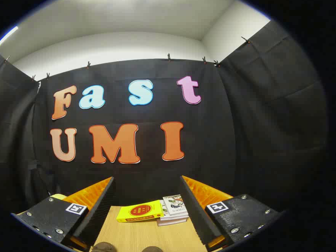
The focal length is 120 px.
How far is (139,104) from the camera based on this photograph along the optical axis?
36.48 inches

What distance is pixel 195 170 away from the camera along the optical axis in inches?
35.28

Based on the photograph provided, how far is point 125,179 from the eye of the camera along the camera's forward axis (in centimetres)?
78.1

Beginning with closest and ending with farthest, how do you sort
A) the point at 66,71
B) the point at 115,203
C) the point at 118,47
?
the point at 115,203, the point at 66,71, the point at 118,47

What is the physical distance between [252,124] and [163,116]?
824 millimetres

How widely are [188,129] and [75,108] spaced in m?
0.964

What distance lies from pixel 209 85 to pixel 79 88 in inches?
48.04

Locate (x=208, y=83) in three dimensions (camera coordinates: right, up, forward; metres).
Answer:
(0.415, 0.473, 1.120)

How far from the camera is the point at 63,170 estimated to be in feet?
2.340

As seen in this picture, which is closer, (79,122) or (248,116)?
(79,122)

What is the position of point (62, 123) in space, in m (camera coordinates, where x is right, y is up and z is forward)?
(-0.898, 0.031, 0.788)

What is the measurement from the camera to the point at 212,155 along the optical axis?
37.43 inches

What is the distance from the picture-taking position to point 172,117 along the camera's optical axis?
3.118ft

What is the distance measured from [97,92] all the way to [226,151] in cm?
124.7

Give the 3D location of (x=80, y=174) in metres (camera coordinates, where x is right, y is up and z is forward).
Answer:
(-0.671, -0.448, 0.731)

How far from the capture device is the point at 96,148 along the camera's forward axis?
0.797 meters

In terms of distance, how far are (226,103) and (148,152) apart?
886mm

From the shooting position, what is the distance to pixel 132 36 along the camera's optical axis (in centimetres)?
129.0

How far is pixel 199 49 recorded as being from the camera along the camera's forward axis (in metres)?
1.507

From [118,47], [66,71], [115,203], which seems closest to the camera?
[115,203]

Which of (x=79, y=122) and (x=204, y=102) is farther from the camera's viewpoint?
(x=204, y=102)

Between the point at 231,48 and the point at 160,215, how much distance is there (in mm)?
2075
